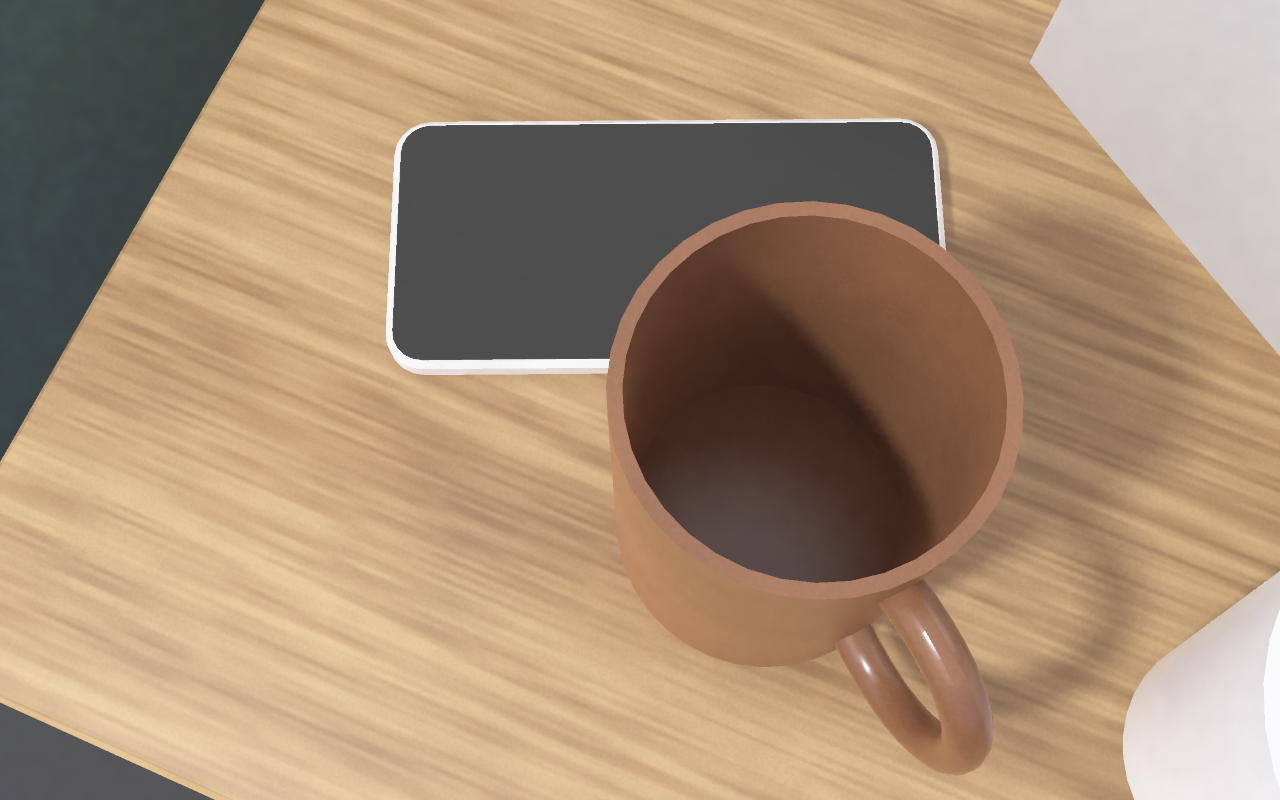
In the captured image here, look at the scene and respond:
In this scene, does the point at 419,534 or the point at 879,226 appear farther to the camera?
the point at 419,534

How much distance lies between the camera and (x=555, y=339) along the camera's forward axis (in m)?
0.364

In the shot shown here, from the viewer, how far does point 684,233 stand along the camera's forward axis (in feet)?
1.225

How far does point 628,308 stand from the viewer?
0.257 metres

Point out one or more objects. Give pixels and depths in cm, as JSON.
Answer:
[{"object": "mug", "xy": [815, 452], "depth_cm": 35.9}]

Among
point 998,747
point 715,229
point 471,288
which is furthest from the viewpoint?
point 471,288

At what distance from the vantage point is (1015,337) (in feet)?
1.224

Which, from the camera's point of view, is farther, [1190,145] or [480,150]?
[480,150]

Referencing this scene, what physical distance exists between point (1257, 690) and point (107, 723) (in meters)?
0.265

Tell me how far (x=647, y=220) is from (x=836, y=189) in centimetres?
5.3

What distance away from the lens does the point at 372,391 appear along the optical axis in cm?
36.9

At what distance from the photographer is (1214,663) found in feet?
0.892

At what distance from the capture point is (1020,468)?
1.188ft

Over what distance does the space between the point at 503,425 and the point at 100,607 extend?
0.372 ft

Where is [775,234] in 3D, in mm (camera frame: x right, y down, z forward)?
(27, -33, 270)

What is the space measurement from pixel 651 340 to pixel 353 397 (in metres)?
0.118

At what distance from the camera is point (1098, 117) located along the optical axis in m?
0.383

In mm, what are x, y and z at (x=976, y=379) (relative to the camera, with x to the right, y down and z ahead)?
(67, -4, 270)
